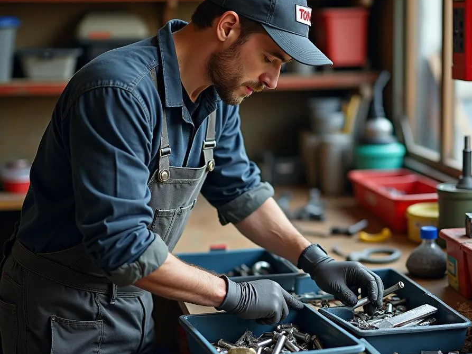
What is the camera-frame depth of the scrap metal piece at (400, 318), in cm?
202.5
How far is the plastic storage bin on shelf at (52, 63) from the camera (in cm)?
381.6
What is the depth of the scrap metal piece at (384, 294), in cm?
220.7
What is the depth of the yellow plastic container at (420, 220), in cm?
295.7
